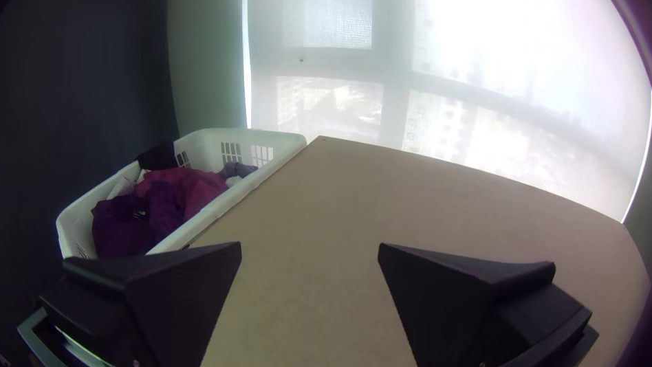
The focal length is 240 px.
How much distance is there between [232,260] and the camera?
93 mm

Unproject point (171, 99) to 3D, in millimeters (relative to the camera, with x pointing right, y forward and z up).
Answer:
(-847, 1055, 478)

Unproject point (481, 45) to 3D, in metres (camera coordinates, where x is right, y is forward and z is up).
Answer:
(0.482, 0.514, 0.418)

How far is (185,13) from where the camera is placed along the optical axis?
2.568 ft

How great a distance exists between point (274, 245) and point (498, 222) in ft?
1.174

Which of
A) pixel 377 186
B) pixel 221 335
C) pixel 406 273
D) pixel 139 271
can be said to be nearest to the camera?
pixel 139 271

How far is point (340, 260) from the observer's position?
0.258 metres

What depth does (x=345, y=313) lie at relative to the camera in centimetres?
19.9

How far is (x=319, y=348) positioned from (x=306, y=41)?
0.822 meters

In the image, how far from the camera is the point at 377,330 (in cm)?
18.2

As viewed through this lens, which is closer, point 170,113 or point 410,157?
point 410,157

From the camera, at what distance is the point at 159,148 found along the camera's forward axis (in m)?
0.532

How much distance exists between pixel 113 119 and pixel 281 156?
0.982 meters

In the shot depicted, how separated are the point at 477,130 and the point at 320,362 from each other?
765 millimetres

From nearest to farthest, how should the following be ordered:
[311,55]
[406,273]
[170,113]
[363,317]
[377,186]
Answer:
[406,273] → [363,317] → [377,186] → [311,55] → [170,113]

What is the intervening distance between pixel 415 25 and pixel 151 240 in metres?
0.854

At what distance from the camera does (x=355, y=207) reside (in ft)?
1.134

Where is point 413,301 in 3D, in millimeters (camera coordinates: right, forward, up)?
(33, 76, -43)

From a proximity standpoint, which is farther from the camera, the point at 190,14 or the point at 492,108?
the point at 190,14

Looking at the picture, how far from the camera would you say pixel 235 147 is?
0.651 metres

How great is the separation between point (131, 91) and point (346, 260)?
1236 mm

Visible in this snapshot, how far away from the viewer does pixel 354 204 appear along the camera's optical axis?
35.4cm

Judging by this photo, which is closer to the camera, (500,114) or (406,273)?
(406,273)
